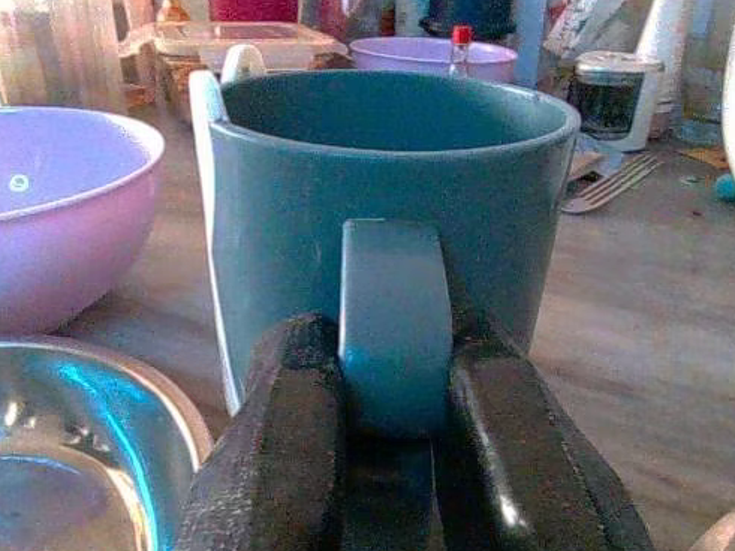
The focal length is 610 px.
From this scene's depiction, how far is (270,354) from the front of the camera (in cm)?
8.0

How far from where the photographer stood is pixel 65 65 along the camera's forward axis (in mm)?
403

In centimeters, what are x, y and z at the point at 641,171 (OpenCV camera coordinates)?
(18.2, -6.9, 41.1)

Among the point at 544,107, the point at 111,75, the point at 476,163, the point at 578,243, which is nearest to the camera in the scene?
the point at 476,163

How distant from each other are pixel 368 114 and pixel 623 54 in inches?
15.00

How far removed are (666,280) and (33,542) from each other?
0.258m

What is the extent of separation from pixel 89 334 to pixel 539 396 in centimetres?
19.2

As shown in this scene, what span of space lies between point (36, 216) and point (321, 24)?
511 millimetres

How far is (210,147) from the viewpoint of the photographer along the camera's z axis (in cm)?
11.2

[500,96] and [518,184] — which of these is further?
[500,96]

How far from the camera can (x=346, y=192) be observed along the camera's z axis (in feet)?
0.303

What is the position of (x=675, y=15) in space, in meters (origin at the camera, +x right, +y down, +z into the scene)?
(0.229, -0.193, 0.465)

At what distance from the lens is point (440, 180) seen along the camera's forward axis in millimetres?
92

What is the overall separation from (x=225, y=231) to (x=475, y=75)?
37.4 centimetres

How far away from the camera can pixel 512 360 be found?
0.076 metres

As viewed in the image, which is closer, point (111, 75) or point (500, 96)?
point (500, 96)

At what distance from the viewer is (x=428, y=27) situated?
0.581 meters

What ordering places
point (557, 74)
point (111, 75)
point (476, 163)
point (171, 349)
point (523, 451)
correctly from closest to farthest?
point (523, 451)
point (476, 163)
point (171, 349)
point (111, 75)
point (557, 74)

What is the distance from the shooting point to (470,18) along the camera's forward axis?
551 mm

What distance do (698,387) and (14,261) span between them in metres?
0.220

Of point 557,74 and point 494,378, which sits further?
point 557,74

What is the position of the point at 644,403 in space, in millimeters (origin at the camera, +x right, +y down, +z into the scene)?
(88, 41, 193)

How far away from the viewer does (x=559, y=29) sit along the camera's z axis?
0.525m
